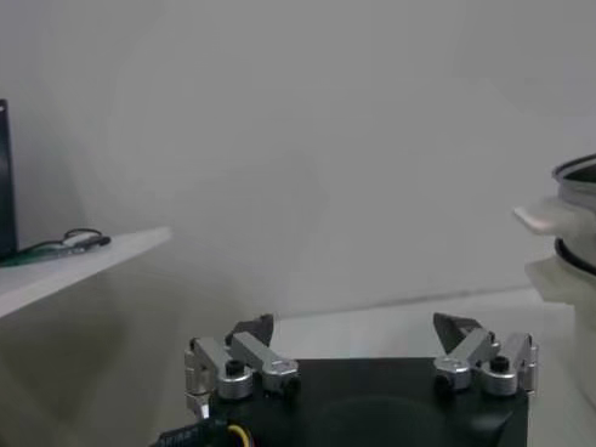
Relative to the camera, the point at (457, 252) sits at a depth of 641mm.
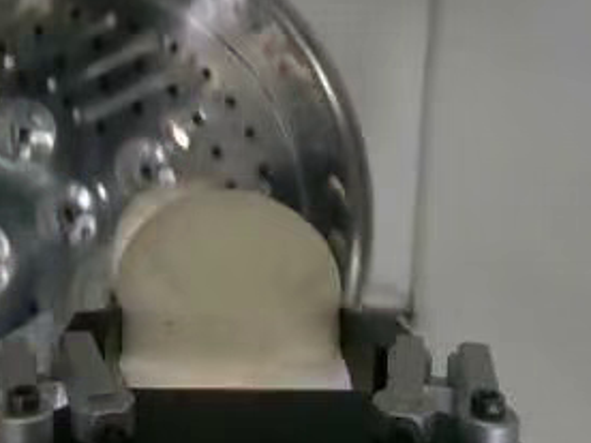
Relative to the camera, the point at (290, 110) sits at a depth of 402mm.
